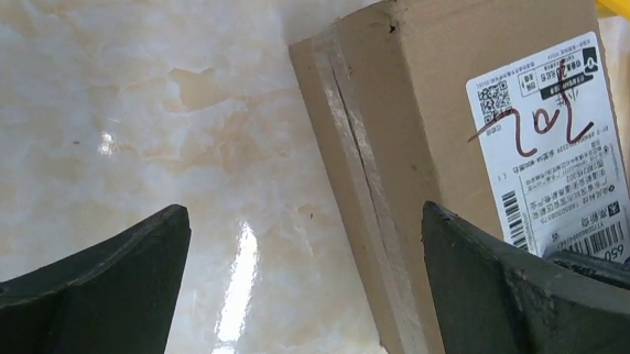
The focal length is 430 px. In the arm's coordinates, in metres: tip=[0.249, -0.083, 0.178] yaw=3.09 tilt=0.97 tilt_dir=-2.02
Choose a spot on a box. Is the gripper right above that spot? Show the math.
Box: pixel (384, 78)
Where the gripper would land: (188, 186)
Offset right in the image: about 0.057 m
Offset up in the image: about 0.056 m
Image right, in the arm's axes = (cos(yaw), sin(yaw)) = (cos(3.09), sin(3.09)) = (-0.999, 0.052)
Image up, in the arm's axes = (-sin(yaw), cos(yaw)) = (-0.052, -0.999)
Move = offset right * image right + offset up * image up = 0.057 * (-0.999, 0.052) + 0.056 * (-0.052, -0.999) = (-0.060, -0.053) m
Goal = tip + move = (0.249, -0.083) + (-0.060, -0.053) = (0.189, -0.136) m
Length of the move = sqrt((-0.060)^2 + (-0.053)^2) = 0.080 m
Lined up (within 0.02 m)? 0.080 >= 0.02, so no
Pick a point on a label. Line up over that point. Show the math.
Label: pixel (543, 117)
Where the gripper would land: (188, 186)
Offset right in the image: about 0.122 m
Offset up in the image: about 0.038 m
Image right, in the arm's axes = (cos(yaw), sin(yaw)) = (cos(3.09), sin(3.09)) = (-0.999, 0.052)
Image up, in the arm's axes = (-sin(yaw), cos(yaw)) = (-0.052, -0.999)
Move = offset right * image right + offset up * image up = 0.122 * (-0.999, 0.052) + 0.038 * (-0.052, -0.999) = (-0.124, -0.032) m
Goal = tip + move = (0.249, -0.083) + (-0.124, -0.032) = (0.125, -0.115) m
Length of the move = sqrt((-0.124)^2 + (-0.032)^2) = 0.128 m
Lined up to begin with (within 0.02 m)? 0.128 >= 0.02, so no
